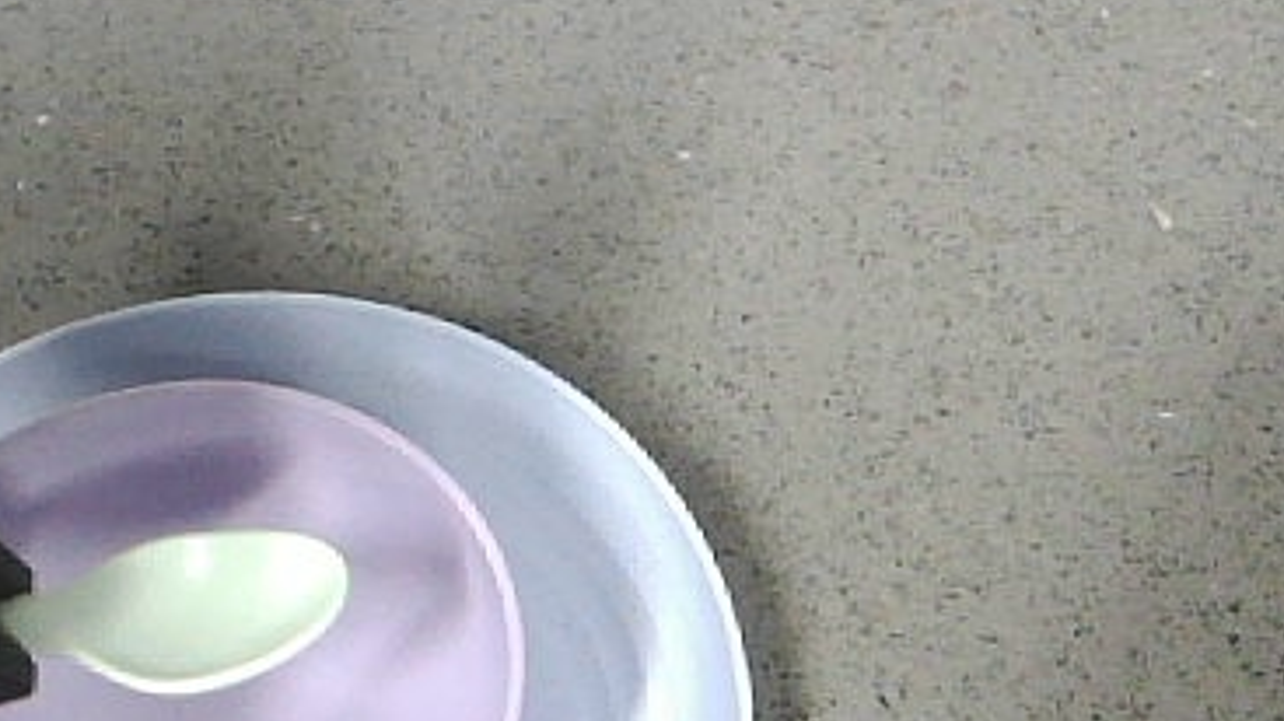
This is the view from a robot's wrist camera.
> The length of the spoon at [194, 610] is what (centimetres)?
Somewhere around 5.5 cm.
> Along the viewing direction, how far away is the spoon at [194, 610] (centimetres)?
I'd say 34.1 cm.
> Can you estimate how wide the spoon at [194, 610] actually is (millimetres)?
Close to 33 mm.
